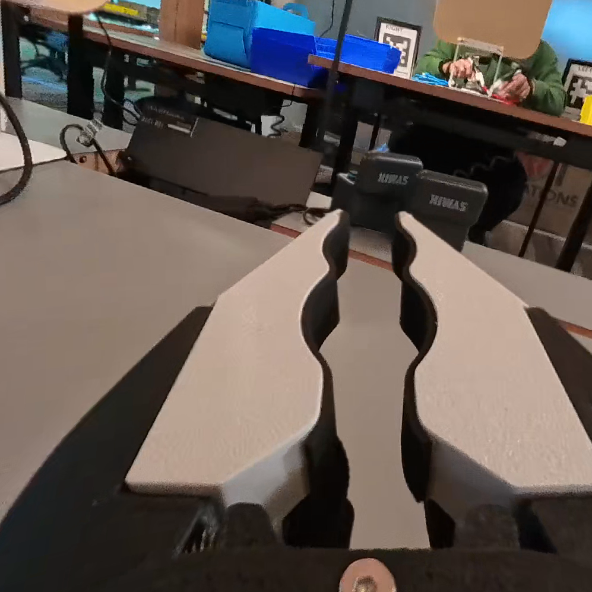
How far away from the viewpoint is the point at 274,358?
87 millimetres

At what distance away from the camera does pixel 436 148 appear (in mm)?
1734

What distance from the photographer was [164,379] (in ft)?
0.282

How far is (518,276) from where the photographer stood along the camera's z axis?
1.597 feet

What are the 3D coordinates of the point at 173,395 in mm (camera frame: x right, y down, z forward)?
(-19, 15, 83)

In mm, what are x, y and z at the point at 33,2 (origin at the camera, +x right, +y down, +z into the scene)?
(-242, -280, 474)

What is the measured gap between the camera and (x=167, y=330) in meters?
0.301

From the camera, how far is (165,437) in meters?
0.076

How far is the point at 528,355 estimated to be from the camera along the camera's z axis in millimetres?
80

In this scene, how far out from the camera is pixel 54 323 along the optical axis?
0.952 ft

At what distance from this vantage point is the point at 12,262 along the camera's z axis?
0.342 metres
